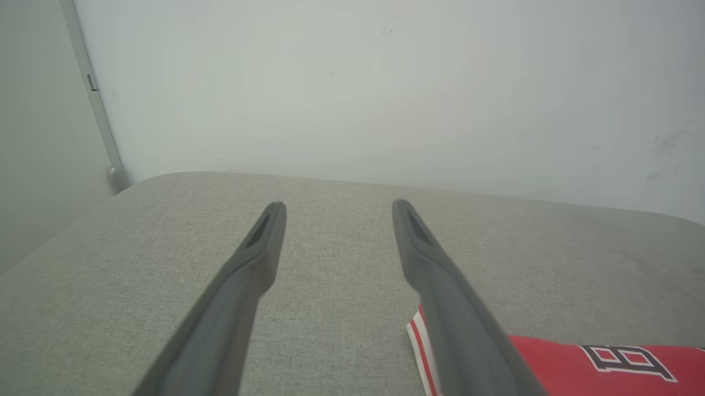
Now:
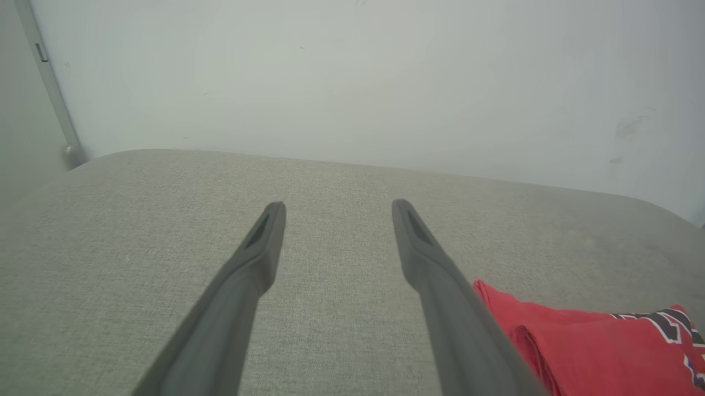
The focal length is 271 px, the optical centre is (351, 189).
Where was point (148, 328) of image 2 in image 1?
hidden
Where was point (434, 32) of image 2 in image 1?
[460, 54]
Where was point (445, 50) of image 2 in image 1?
[471, 71]
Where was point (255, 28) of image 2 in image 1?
[288, 57]
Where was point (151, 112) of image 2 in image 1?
[189, 135]
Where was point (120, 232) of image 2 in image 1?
[173, 254]
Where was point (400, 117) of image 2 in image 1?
[426, 136]
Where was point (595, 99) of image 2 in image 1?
[628, 115]
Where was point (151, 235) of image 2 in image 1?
[201, 257]
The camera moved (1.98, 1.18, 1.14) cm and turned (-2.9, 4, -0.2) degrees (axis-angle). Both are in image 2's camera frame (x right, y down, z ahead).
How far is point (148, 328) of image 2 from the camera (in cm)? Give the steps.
Match in image 1: hidden, so can't triangulate
Depth ≈ 18.5 cm
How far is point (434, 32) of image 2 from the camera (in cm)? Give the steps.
Match in image 1: (460, 54)
Lens distortion: small
With the camera's turn undone = (460, 54) rotated by (2.9, -4, 0.2) degrees = (442, 41)
Disparity in y = 41 − 32 = 9 px, too small to triangulate
Depth ≈ 54.0 cm
